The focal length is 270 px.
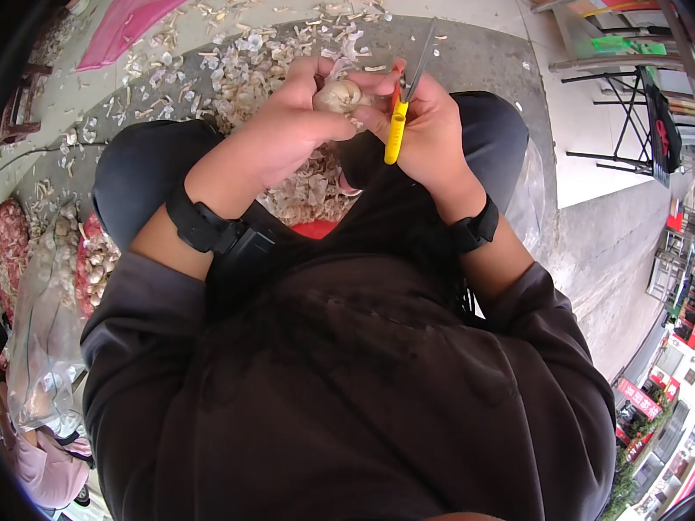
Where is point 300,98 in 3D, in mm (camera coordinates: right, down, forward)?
(-39, -129, 182)

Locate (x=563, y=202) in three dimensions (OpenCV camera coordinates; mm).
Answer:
(995, -273, 916)

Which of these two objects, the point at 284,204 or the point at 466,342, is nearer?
the point at 466,342

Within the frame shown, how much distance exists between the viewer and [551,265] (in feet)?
3.376

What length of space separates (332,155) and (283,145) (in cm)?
50.9

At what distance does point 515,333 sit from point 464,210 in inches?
5.79

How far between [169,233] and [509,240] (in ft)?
1.094

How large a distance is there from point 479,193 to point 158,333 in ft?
1.098

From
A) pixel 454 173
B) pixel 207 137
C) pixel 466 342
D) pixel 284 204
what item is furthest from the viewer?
pixel 284 204

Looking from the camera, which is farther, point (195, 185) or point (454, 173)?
point (454, 173)

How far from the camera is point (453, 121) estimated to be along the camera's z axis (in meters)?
0.197

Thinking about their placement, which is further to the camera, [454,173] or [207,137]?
[207,137]

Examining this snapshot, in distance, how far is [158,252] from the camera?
185mm

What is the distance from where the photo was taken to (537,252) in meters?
0.962

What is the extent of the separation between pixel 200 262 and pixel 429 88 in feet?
0.829

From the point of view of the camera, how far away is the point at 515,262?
0.254 meters

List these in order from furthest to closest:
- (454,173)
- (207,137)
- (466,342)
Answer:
(207,137), (454,173), (466,342)

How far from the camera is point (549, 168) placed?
33.50 inches

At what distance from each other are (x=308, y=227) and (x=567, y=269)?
1.365 m

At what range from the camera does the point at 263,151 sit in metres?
0.183

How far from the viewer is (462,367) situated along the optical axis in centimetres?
15.3

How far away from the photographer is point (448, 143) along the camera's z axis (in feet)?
0.678

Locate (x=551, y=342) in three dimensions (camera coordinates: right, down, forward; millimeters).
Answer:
(190, 78, 188)
